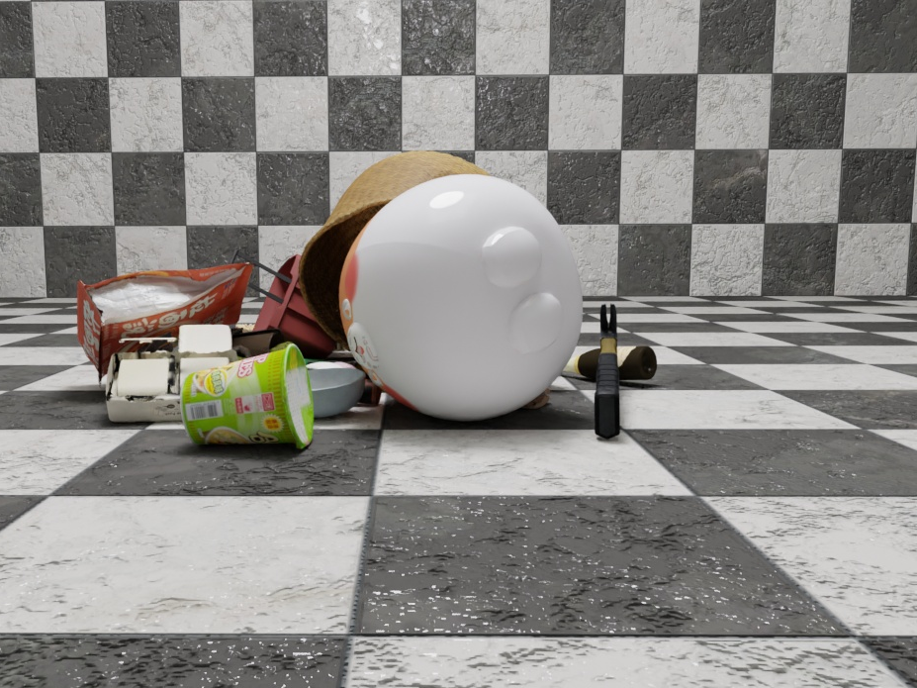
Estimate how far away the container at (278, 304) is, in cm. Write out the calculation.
Edges: (237, 251), (331, 353)
Physical size across the line of sight ≈ 21.6 cm
Size in the image = √((331 − 237)² + (353 − 251)²) = 139 px
Focal length ≈ 910 px
Distance from the camera = focal length × physical size ÷ size in the image = 910 × 21.6 ÷ 139 = 141.4 cm
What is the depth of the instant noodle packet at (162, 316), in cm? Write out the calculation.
Edges: (77, 332), (243, 302)
Physical size across the line of sight ≈ 22.4 cm
Size in the image = √((243 − 77)² + (332 − 302)²) = 169 px
Distance from the camera = focal length × physical size ÷ size in the image = 910 × 22.4 ÷ 169 = 120.6 cm
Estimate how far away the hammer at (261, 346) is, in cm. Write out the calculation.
Edges: (128, 340), (376, 404)
Physical size across the line of sight ≈ 31.3 cm
Size in the image = √((376 − 128)² + (404 − 340)²) = 256 px
Distance from the camera = focal length × physical size ÷ size in the image = 910 × 31.3 ÷ 256 = 111.3 cm
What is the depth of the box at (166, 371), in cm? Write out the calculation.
Edges: (106, 411), (239, 356)
Physical size across the line of sight ≈ 16.7 cm
Size in the image = √((239 − 106)² + (411 − 356)²) = 144 px
Distance from the camera = focal length × physical size ÷ size in the image = 910 × 16.7 ÷ 144 = 105.5 cm
